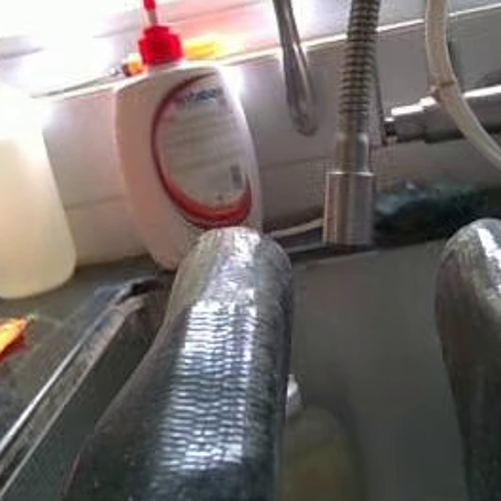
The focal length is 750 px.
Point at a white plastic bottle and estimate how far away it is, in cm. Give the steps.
Position in the image: (186, 155)
Endpoints: (115, 134), (240, 103)
Size in pixels = sqrt((240 - 115)^2 + (134 - 103)^2) = 129 px
Real size: about 8.5 cm
Depth = focal length * real size / size in pixels = 750 * 8.5 / 129 = 49.4 cm
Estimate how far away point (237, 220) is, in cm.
50.3
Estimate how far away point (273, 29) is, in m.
0.545
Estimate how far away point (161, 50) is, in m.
0.489
